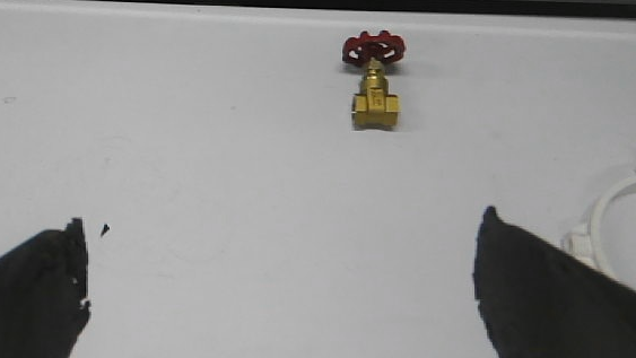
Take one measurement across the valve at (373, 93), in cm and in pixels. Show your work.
True span ≈ 7.0 cm
Edges: (373, 36), (373, 125)
Apparent span = 125 - 36 = 89 px
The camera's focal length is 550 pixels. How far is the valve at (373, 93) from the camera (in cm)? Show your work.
Depth = focal length × true span / apparent span = 550 × 7.0 / 89 = 43.3 cm
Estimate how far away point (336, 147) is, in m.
0.434
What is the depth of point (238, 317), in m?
0.361
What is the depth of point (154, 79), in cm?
46.8
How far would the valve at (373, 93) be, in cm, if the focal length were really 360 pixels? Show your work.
Depth = focal length × true span / apparent span = 360 × 7.0 / 89 = 28.3 cm
